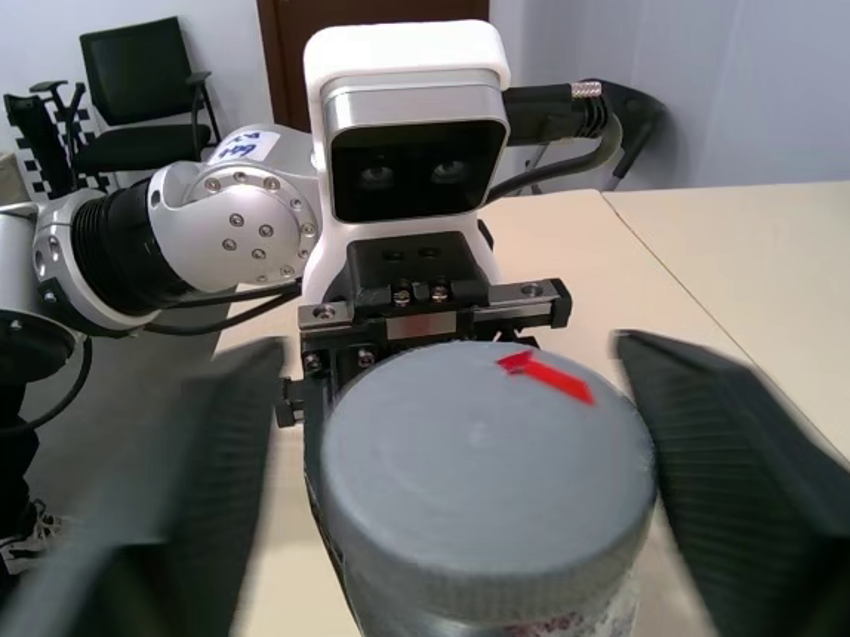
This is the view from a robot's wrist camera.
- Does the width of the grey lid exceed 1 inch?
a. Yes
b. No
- a
